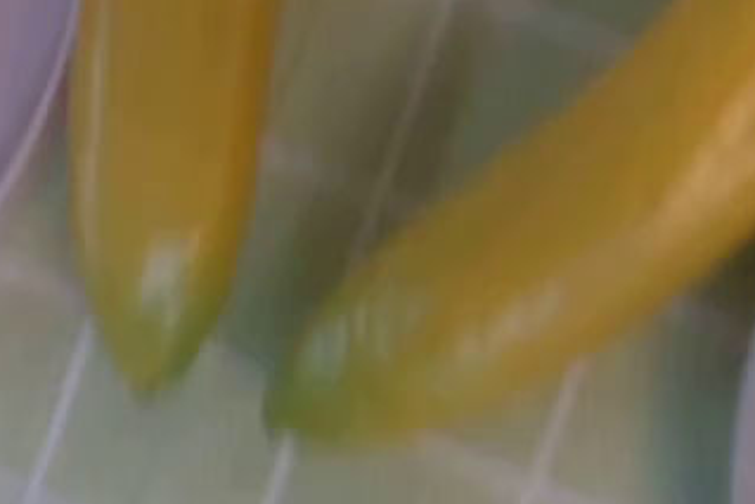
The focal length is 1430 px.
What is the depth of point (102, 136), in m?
0.269
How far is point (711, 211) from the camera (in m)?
0.240
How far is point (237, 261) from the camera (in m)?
0.276
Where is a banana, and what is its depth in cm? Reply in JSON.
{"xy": [687, 147], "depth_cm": 23.8}
